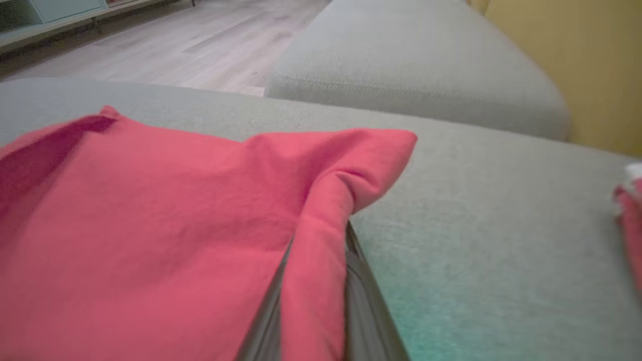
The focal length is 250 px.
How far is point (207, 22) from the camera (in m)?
1.909
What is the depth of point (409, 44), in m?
0.462
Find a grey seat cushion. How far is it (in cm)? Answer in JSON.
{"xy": [404, 56], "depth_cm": 43.5}
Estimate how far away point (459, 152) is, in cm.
21.9
